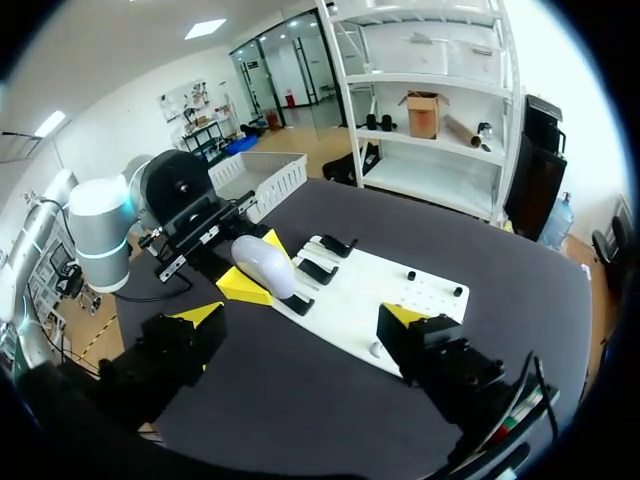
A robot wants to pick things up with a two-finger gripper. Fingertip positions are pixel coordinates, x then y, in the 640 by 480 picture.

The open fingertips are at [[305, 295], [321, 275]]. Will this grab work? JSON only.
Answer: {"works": false, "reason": "finger_hits_object"}

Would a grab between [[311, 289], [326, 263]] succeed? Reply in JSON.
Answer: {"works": true}

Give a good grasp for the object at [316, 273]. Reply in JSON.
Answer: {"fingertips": [[311, 286], [326, 266]]}

